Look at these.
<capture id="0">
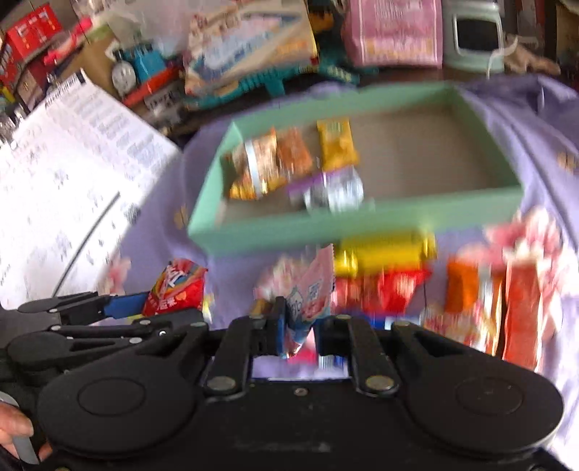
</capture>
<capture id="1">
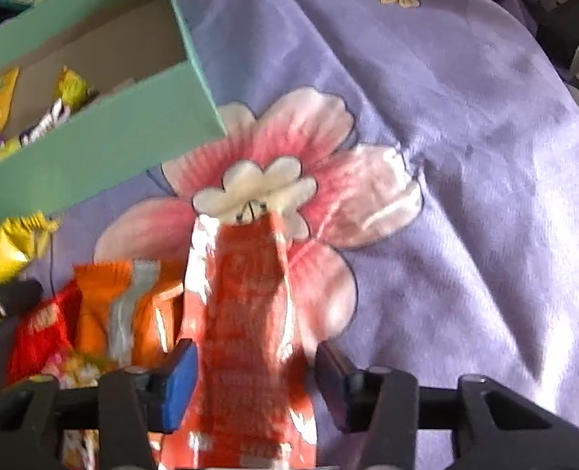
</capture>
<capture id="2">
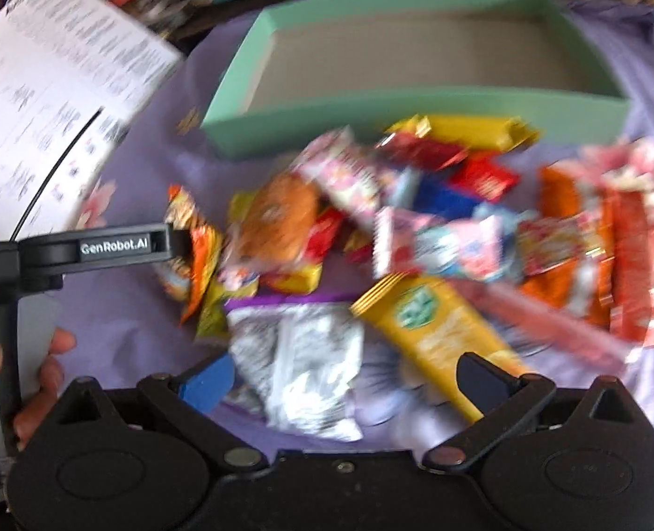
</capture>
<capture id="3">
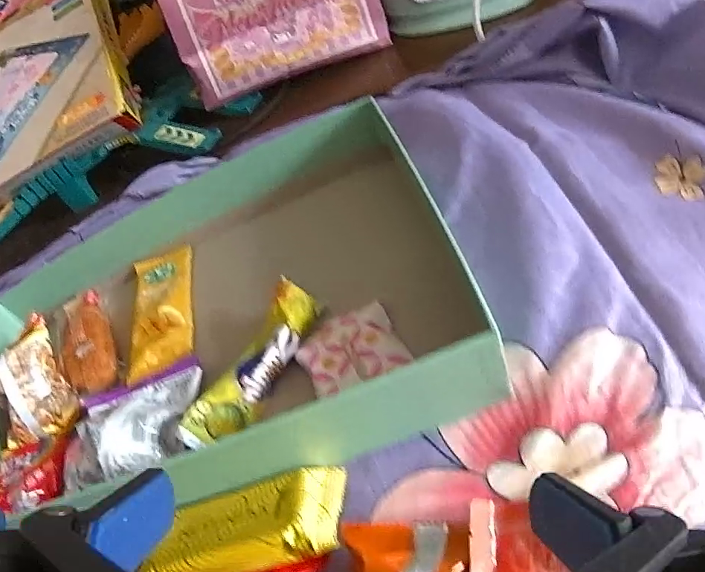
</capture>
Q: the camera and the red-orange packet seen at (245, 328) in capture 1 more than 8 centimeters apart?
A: yes
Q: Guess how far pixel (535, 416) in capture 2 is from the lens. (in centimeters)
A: around 6.6 centimeters
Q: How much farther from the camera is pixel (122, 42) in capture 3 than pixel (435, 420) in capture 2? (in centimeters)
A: 40.2 centimeters
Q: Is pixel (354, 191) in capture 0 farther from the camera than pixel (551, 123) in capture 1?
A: yes
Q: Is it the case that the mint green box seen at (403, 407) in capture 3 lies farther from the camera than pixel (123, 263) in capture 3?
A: no
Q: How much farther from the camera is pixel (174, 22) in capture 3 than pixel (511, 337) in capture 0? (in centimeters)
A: 30.1 centimeters
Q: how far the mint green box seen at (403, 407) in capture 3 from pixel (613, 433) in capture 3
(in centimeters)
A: around 10.3 centimeters
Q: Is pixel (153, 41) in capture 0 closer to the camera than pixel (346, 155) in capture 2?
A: no
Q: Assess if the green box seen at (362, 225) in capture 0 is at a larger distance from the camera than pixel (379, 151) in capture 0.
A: no
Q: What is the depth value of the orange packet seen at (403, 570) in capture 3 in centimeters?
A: around 20.9 centimeters
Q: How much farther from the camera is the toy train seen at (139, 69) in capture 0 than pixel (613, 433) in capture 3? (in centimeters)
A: 29.2 centimeters
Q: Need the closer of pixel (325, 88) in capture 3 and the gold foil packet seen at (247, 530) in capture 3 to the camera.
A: the gold foil packet seen at (247, 530) in capture 3
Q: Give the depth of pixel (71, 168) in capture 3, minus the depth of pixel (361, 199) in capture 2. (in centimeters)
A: 31.4 centimeters
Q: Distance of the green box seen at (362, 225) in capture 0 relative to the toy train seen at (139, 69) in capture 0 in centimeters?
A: around 71.9 centimeters
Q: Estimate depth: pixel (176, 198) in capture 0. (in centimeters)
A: around 45.5 centimeters
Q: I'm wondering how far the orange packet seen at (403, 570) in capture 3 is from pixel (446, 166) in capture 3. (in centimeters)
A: around 28.0 centimeters
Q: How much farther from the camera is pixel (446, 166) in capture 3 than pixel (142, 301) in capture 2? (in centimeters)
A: 9.8 centimeters
